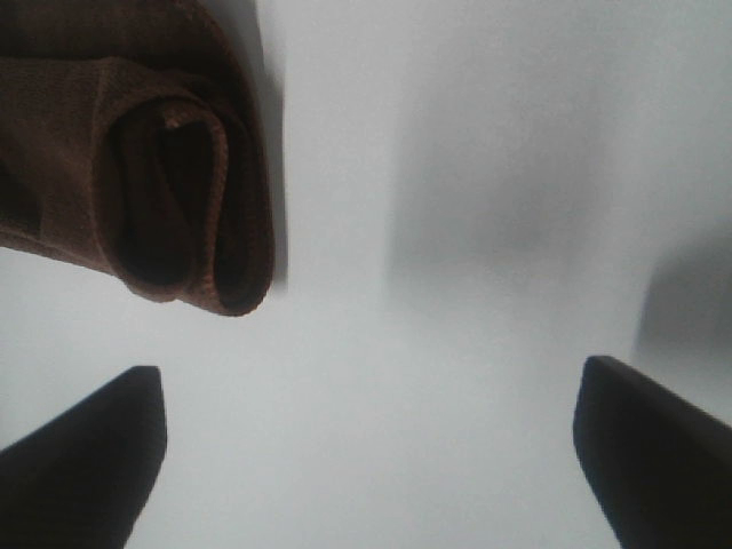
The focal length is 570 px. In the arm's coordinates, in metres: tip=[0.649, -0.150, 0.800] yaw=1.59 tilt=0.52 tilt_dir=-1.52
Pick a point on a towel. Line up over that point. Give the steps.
Towel: at (133, 172)
Going straight down, the gripper lands at: (457, 304)
Gap right in the image: about -0.094 m
Gap up in the image: about 0.032 m
Image right, in the arm's axes = (cos(yaw), sin(yaw)) = (cos(1.59), sin(1.59)) = (-0.019, 1.000)
Image up, in the arm's axes = (-sin(yaw), cos(yaw)) = (-1.000, -0.019)
Move = gap right * image right + gap up * image up = -0.094 * (-0.019, 1.000) + 0.032 * (-1.000, -0.019) = (-0.030, -0.095) m
Target = tip + move = (0.649, -0.150) + (-0.030, -0.095) = (0.619, -0.245) m
Distance to move = sqrt((-0.030)^2 + (-0.095)^2) = 0.100 m
Lined up before the move (within 0.02 m)? 0.100 >= 0.02, so no
